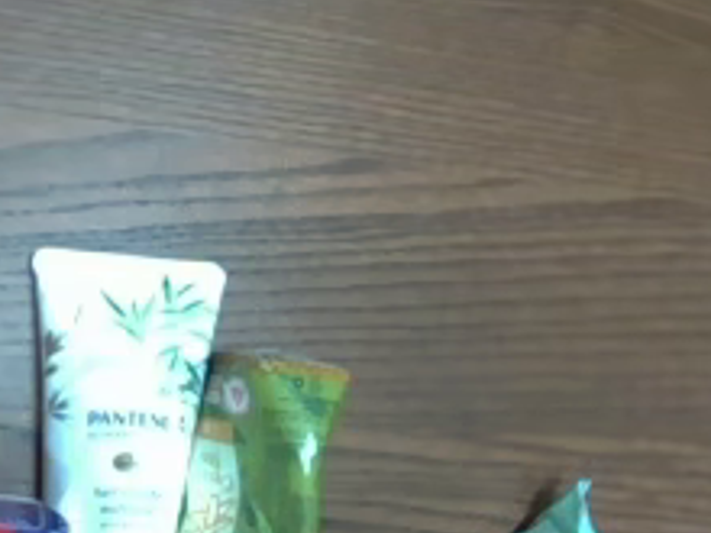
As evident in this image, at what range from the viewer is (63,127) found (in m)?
0.421

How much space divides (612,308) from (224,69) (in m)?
0.220

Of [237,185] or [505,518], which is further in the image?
[505,518]

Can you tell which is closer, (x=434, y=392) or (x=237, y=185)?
(x=237, y=185)

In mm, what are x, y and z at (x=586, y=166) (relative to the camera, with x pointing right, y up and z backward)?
(109, 48, -531)

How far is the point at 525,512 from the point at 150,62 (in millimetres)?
263

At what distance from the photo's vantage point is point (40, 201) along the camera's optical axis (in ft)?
1.353

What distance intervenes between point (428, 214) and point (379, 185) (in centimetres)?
2.7

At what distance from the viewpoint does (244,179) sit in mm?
453

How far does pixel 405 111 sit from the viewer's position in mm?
492

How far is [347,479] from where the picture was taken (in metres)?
0.455

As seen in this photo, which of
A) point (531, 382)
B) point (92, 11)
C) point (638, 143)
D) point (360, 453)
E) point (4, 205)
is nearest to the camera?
point (4, 205)

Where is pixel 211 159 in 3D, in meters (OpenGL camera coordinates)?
(-0.062, 0.045, -0.447)

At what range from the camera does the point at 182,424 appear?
39.1 centimetres

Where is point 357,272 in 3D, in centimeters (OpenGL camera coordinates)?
(-0.1, -0.3, -47.0)

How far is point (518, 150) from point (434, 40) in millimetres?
65

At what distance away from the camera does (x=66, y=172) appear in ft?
1.373

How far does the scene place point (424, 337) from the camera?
48.1cm

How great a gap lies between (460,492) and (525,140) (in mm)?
169

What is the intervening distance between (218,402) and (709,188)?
0.974 feet

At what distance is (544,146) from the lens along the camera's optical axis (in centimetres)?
52.2

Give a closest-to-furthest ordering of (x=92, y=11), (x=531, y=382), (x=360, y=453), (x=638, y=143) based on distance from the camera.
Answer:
(x=92, y=11) < (x=360, y=453) < (x=531, y=382) < (x=638, y=143)

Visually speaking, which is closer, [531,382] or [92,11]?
[92,11]
